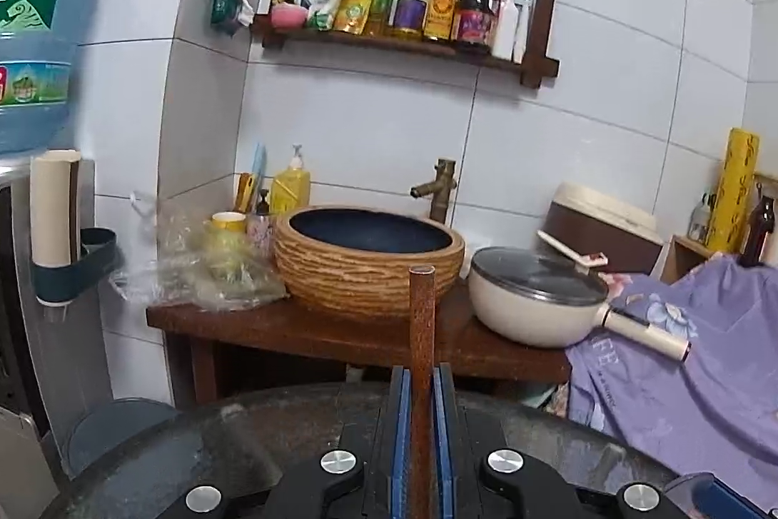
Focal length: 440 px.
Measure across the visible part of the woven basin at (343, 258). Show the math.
Real size ≈ 34.0 cm
Opposite edges: (275, 251), (456, 278)
Size in the image = √((456 − 275)² + (278 − 251)²) = 183 px
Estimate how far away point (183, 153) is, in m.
0.76
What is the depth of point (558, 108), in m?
1.08
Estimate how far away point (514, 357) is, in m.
0.77
